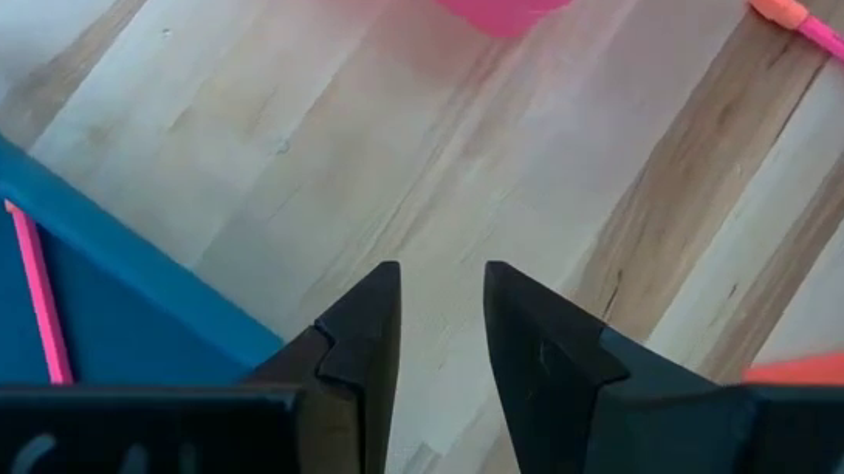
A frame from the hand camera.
Q1. Of the pink pencil near (48,321) and the pink stick near (840,47), which do my fingertips lie closer to?
a. the pink pencil
b. the pink stick
A1. a

